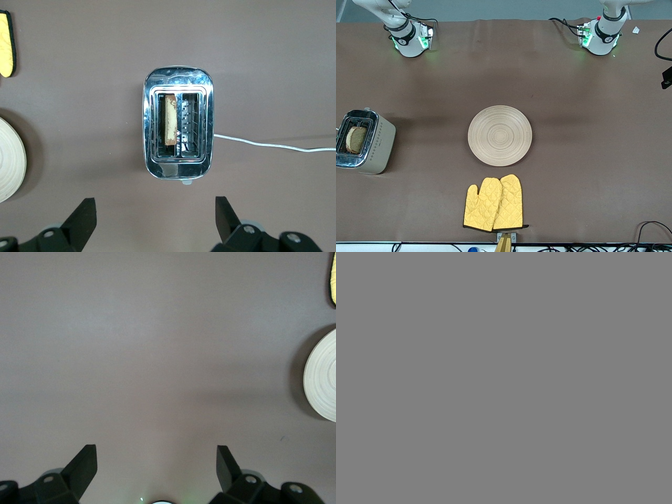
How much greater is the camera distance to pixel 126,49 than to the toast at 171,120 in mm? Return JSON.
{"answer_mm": 170}

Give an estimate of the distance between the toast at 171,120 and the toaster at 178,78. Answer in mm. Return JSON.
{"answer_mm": 86}

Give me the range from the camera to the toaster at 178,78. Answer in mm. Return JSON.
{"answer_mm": 422}

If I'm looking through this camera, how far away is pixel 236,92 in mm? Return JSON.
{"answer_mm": 608}

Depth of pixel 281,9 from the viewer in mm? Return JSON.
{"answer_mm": 582}

